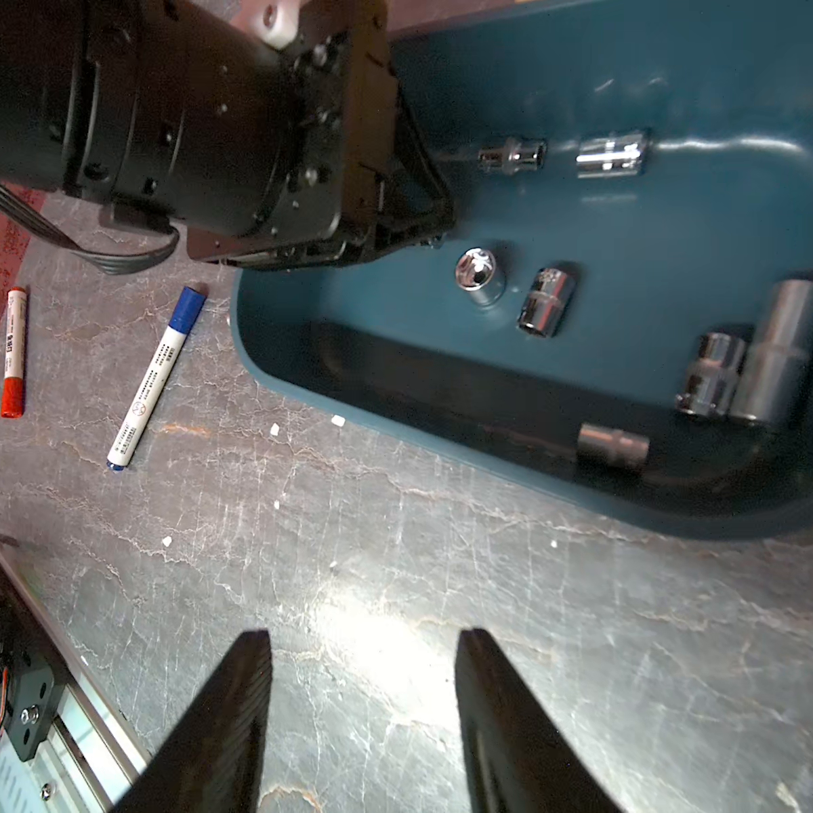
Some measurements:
* **the blue marker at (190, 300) sideways distance from gripper:** Left 12.8 centimeters.
* **fingers to the blue marker forward along the approach axis:** 27.8 centimeters.
